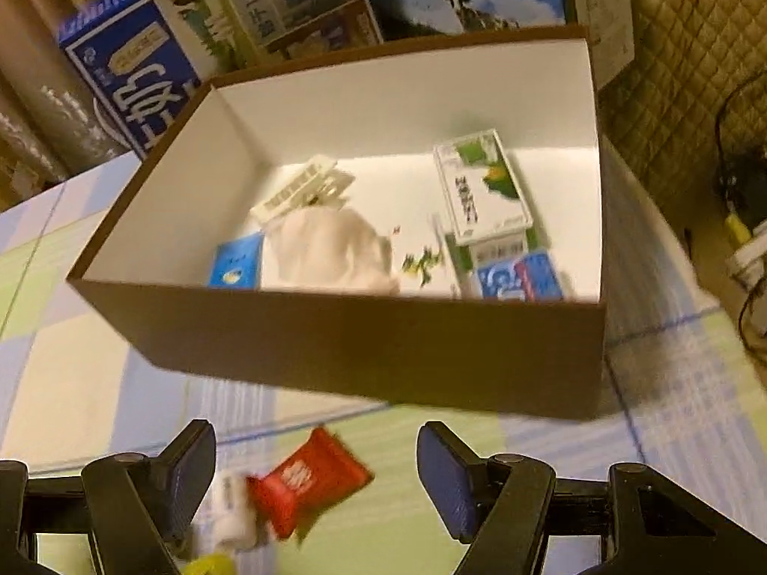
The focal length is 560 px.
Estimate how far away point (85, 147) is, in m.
1.769
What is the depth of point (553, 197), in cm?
40.7
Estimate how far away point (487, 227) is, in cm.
37.4
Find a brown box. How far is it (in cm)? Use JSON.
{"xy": [386, 103], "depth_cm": 45.9}
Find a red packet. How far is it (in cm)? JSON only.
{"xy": [319, 475], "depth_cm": 32.5}
